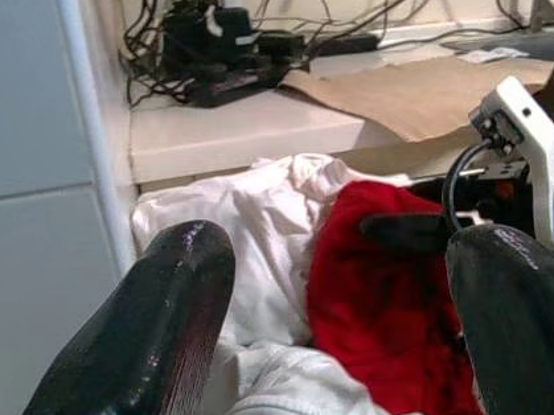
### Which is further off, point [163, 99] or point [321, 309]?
point [163, 99]

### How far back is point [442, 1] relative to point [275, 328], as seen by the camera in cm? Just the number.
65.2

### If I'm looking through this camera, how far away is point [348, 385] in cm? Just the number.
32.8

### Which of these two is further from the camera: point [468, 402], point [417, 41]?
point [417, 41]

